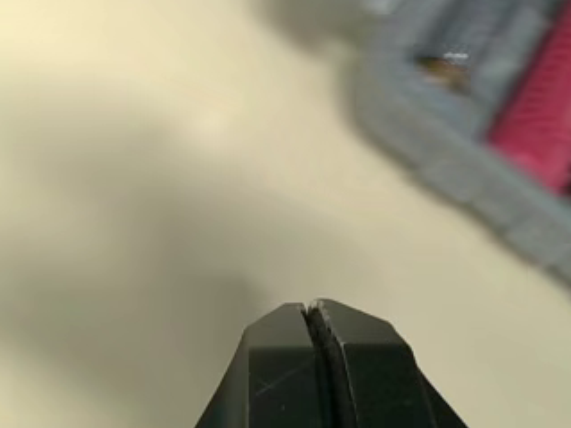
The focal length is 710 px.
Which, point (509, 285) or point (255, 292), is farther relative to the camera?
point (509, 285)

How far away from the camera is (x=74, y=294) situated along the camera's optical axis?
12.8 cm

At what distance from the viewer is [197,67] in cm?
15.9

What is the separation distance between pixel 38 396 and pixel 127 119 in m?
0.061

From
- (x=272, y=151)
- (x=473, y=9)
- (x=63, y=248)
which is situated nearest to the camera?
(x=63, y=248)

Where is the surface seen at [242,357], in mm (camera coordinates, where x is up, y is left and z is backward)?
(-16, 5, -75)

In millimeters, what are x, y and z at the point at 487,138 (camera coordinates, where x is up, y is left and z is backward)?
(16, -45, -160)

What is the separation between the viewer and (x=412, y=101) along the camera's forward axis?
15.7 cm

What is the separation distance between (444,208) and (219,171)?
5.3 cm

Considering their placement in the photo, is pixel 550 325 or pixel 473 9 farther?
pixel 473 9

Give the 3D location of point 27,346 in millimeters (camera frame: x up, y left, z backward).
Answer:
(-24, 46, -121)

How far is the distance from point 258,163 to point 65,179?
41 mm

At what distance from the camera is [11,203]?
13.2 centimetres

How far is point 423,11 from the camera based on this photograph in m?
0.174

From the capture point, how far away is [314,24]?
17.2cm

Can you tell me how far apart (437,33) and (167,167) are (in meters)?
0.076

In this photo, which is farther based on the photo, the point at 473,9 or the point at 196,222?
the point at 473,9

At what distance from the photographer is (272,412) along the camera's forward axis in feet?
0.216

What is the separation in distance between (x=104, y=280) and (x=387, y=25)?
0.085 m

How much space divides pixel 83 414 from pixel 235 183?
57 millimetres

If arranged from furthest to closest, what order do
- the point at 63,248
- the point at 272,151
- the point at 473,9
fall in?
1. the point at 473,9
2. the point at 272,151
3. the point at 63,248

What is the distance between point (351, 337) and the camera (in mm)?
77

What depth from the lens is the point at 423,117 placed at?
157mm
